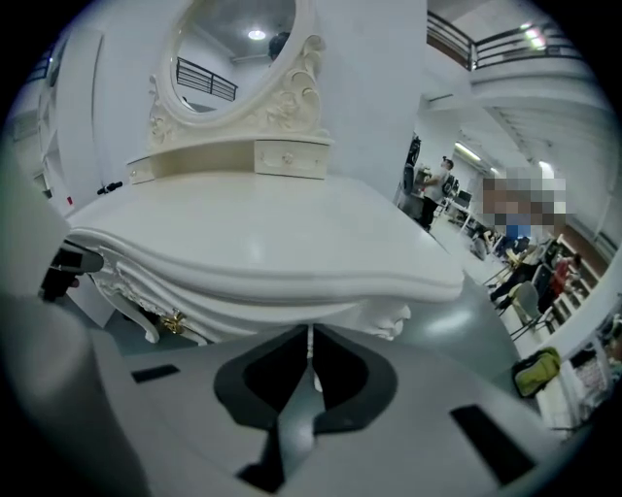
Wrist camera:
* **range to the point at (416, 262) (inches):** 4.1
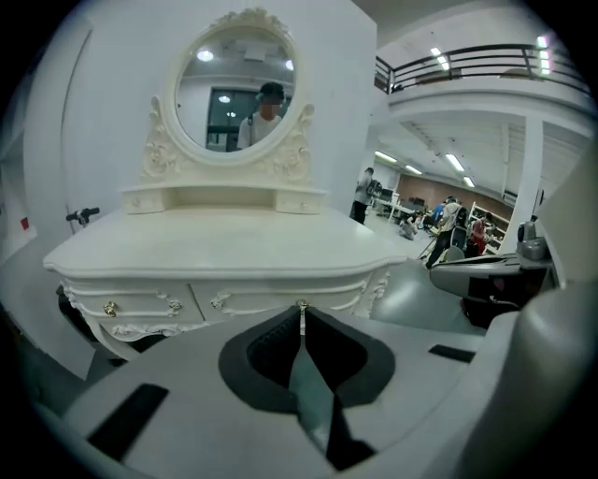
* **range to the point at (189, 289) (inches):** 8.0
